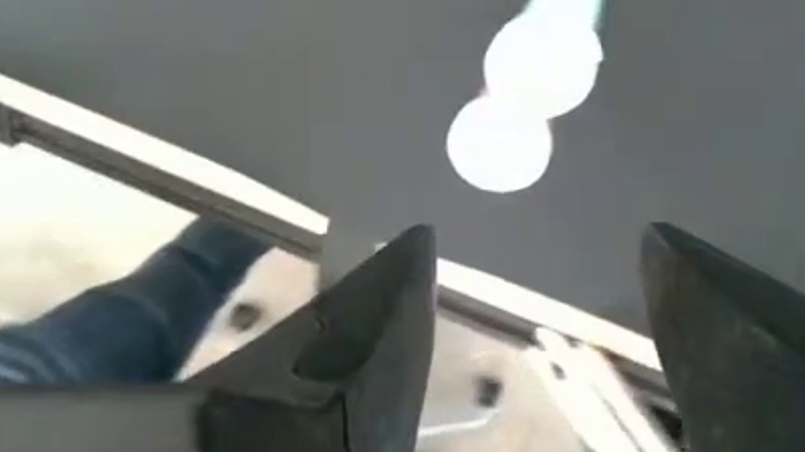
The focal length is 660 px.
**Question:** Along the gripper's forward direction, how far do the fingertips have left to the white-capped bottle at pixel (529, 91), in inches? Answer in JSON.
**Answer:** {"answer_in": 2.6}

